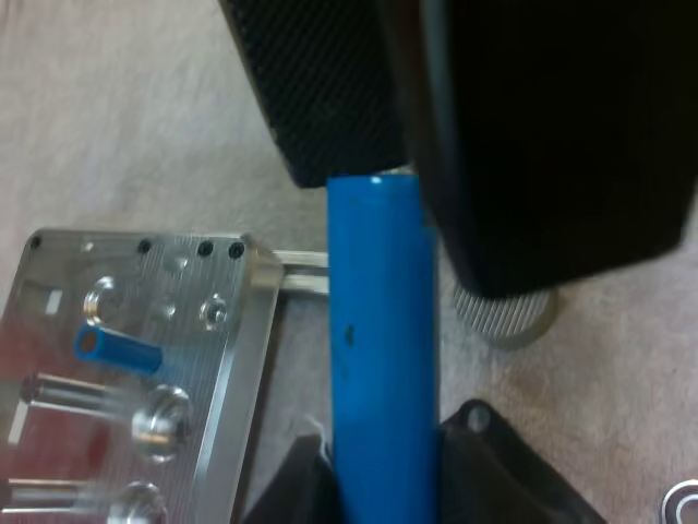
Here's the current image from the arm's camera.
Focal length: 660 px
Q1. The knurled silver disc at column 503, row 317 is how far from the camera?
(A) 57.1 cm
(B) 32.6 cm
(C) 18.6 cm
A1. B

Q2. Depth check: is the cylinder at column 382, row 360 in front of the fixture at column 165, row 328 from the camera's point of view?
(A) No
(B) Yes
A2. B

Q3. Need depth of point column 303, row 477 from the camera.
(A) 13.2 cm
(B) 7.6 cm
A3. B

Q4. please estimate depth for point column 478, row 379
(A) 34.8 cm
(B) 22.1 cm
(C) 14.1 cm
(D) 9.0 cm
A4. A

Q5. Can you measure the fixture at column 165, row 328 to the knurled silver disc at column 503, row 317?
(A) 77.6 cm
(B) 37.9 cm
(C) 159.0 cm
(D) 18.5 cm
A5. D

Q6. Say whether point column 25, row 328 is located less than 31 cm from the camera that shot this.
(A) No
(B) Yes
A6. A

